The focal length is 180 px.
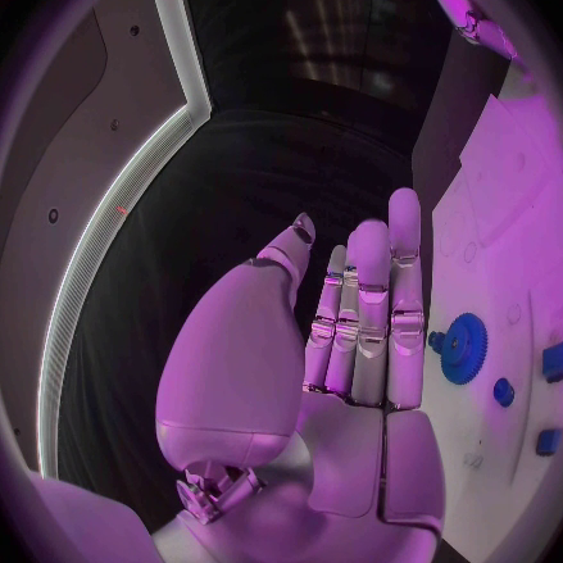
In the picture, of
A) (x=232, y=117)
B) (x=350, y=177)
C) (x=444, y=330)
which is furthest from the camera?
(x=232, y=117)

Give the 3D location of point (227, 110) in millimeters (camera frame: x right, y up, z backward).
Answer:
(-490, 1216, -1242)

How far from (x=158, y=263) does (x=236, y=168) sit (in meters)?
0.577

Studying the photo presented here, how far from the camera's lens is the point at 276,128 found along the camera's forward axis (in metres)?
0.984

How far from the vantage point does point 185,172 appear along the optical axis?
98.9 cm

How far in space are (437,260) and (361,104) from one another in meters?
1.063

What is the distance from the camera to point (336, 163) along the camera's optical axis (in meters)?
0.790

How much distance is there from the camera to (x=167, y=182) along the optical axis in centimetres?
99.5

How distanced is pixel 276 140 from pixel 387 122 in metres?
0.707

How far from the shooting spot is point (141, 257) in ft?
2.571

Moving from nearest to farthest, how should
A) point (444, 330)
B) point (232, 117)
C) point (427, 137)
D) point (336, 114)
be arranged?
point (444, 330), point (427, 137), point (336, 114), point (232, 117)

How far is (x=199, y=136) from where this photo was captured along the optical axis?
1.168 m

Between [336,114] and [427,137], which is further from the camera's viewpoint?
[336,114]

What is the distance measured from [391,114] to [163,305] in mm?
1484

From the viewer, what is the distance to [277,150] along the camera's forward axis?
88.6cm

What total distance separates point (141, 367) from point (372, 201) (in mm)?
1163

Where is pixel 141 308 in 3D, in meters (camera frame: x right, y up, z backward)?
(-0.663, -0.096, -0.671)

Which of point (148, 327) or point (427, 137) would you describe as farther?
point (148, 327)

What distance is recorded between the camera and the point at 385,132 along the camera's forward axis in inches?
32.88

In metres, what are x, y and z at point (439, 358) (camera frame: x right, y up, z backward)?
(0.201, -0.077, -0.157)

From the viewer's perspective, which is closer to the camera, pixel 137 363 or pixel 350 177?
pixel 137 363

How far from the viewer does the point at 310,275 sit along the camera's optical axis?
609 millimetres

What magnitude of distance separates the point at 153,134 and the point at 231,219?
1.062 metres
